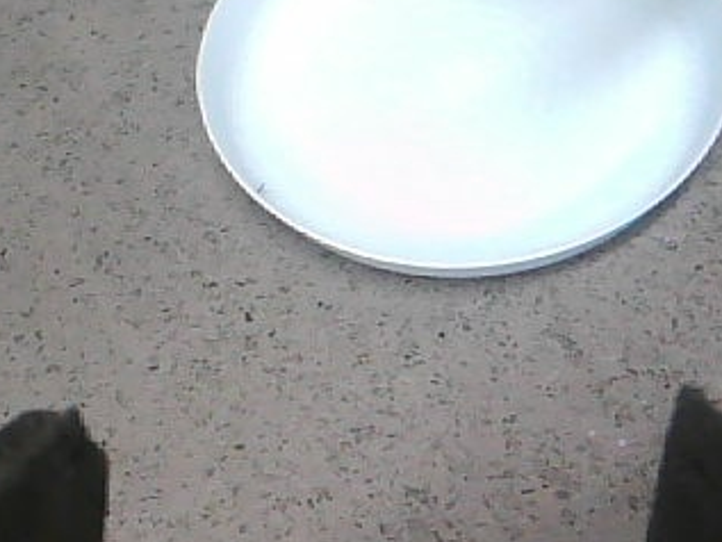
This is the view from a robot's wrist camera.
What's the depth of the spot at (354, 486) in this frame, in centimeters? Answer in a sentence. The spot at (354, 486) is at a depth of 32.0 cm.
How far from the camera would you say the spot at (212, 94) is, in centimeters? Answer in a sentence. The spot at (212, 94) appears at a camera distance of 38.5 cm.
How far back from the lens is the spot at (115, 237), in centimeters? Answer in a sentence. The depth of the spot at (115, 237) is 37.7 cm.
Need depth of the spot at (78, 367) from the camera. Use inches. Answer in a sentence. The z-distance from the camera to the spot at (78, 367) is 13.8 in.
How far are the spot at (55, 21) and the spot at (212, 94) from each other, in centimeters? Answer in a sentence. The distance separating the spot at (55, 21) and the spot at (212, 94) is roughly 9.5 cm.
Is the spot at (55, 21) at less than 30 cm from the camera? no
